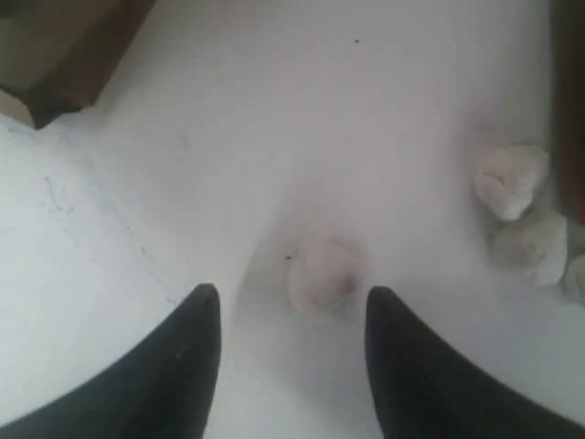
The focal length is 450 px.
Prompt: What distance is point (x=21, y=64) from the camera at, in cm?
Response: Somewhere near 10.1 centimetres.

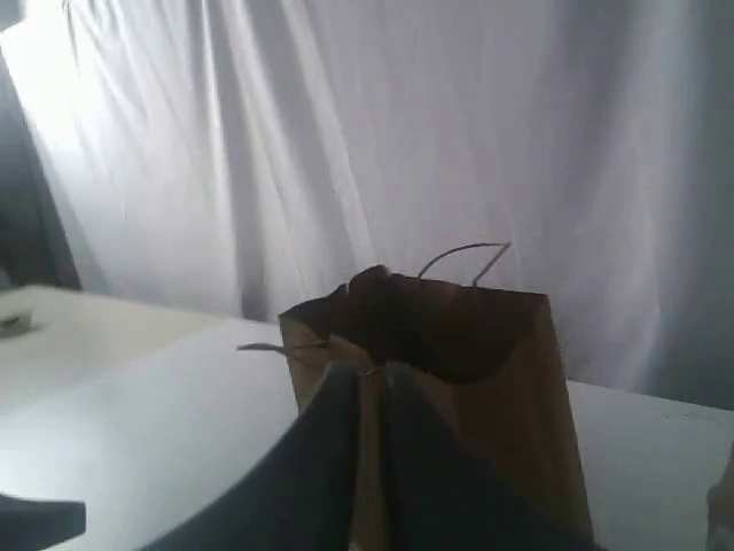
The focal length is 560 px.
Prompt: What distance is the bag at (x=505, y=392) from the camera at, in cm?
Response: Somewhere near 35.6 centimetres.

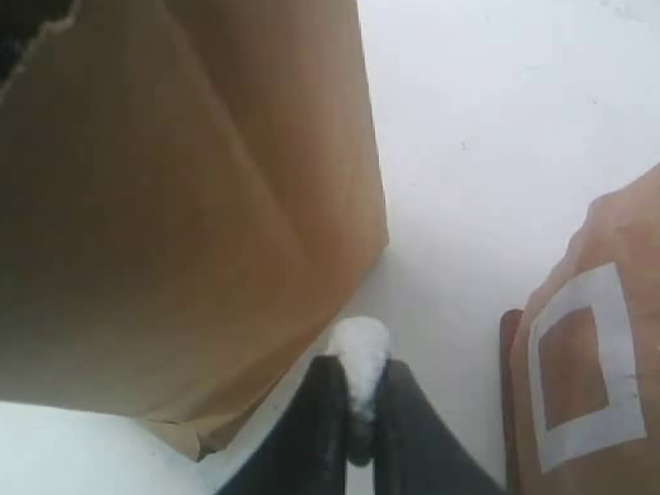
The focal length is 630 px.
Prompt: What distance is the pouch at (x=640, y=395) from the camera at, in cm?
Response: Somewhere near 19.7 centimetres.

